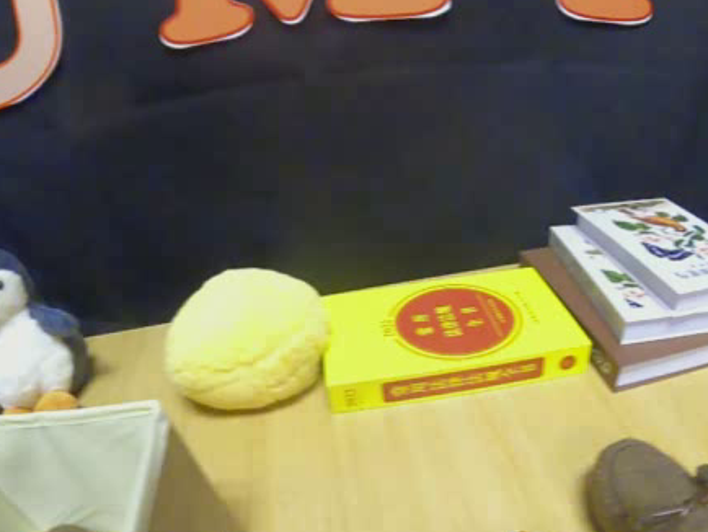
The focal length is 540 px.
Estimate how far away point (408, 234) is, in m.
0.729
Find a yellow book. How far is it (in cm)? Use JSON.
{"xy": [455, 335], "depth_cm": 52.6}
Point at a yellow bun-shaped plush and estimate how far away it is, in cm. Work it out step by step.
Pixel: (252, 319)
Edge pixels: (167, 339), (327, 339)
Size in pixels = 327 - 167 = 160 px
Actual size ≈ 14.8 cm
Depth = focal length * actual size / size in pixels = 540 * 14.8 / 160 = 50.0 cm
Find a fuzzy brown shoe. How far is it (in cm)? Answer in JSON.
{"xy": [664, 518], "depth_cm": 27.0}
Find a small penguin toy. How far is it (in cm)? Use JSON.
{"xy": [26, 335], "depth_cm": 50.1}
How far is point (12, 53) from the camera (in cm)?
51.4
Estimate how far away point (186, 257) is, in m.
0.729
